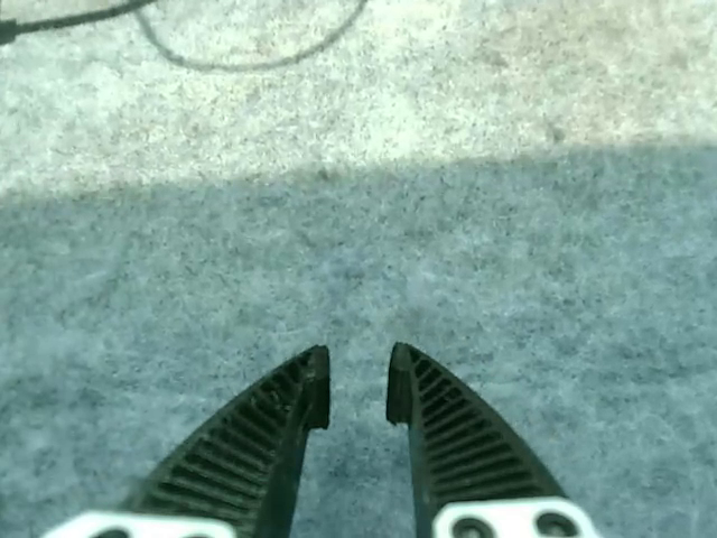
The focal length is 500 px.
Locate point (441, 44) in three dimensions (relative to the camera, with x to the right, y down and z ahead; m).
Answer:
(0.024, -0.078, 0.175)

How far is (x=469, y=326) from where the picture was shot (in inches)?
5.74

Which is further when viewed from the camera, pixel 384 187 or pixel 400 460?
pixel 384 187

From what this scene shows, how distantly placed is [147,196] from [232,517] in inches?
4.73

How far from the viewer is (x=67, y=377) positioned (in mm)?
151

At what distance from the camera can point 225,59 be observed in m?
0.181

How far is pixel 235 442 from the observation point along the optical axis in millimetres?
94

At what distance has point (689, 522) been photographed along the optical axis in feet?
0.417

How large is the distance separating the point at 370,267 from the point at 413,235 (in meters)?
0.017

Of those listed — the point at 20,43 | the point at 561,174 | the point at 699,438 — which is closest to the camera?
the point at 699,438

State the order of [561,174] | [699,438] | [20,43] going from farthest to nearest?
[20,43]
[561,174]
[699,438]

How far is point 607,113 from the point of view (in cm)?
16.2

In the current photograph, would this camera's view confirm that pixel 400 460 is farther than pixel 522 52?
No

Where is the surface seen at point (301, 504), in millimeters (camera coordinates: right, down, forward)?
(-19, 63, 136)

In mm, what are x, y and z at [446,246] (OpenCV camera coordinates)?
(22, -7, 153)

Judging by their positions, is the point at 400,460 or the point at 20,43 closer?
the point at 400,460

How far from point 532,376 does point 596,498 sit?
3.4cm

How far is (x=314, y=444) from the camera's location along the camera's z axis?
14.0cm

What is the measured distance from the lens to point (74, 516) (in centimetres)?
14.0

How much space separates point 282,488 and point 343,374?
0.054 m

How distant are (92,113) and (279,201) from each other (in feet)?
0.256

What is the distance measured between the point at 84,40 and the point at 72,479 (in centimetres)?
15.3

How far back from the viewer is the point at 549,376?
5.51 inches
